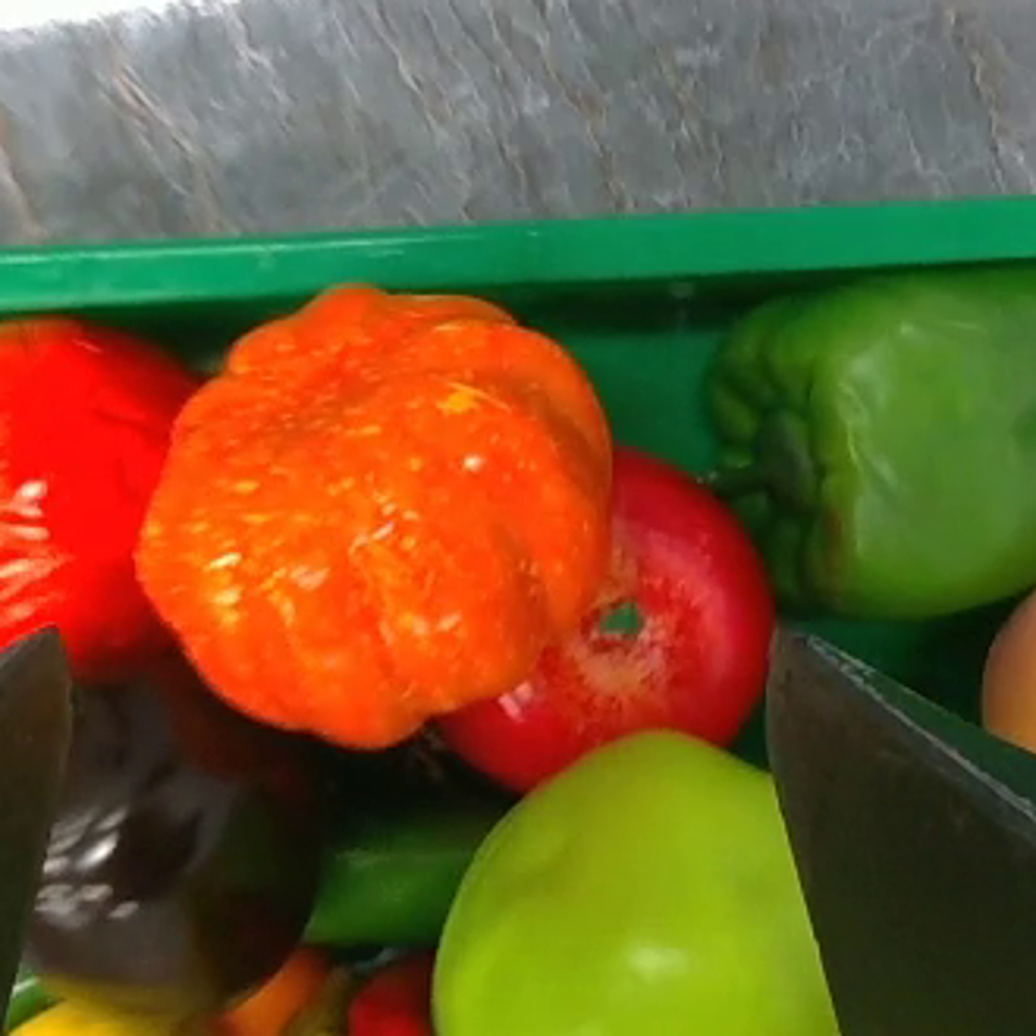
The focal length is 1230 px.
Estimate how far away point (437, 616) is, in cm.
18.3
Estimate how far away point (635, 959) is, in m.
0.175
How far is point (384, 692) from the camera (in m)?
0.189
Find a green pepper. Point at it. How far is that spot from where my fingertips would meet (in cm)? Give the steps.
Where the fingertips would meet: at (414, 670), depth ≈ 14.9 cm
Green pepper: at (927, 431), depth ≈ 23.0 cm
Forward = object depth - fingertip depth = 23.0 - 14.9 = 8.1 cm
Right of the fingertips ≈ 9.5 cm
Down from the fingertips ≈ -3.3 cm
Total distance = √(forward² + right² + down²) = √(8.1² + 9.5² + (-3.3)²) = 12.9 cm
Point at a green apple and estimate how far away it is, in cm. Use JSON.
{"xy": [635, 1015], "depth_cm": 17.2}
